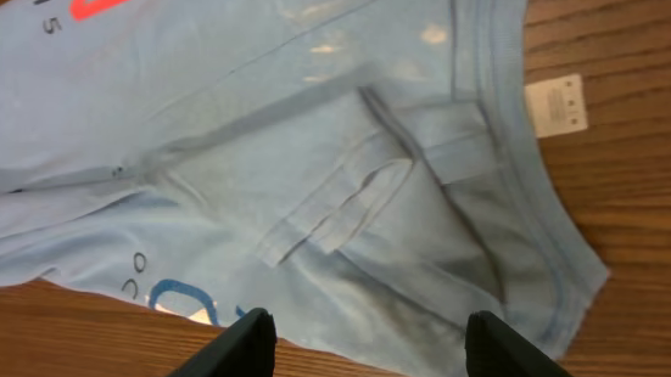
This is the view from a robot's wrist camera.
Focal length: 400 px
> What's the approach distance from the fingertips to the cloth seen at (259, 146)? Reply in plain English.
Along the tool axis, the cloth seen at (259, 146) sits beyond the tool tip by 15.0 centimetres.
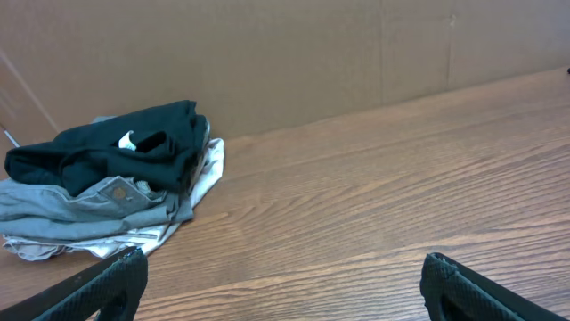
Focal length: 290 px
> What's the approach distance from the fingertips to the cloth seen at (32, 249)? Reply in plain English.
Along the tool axis, the cloth seen at (32, 249) sits beyond the tool tip by 20.8 centimetres.
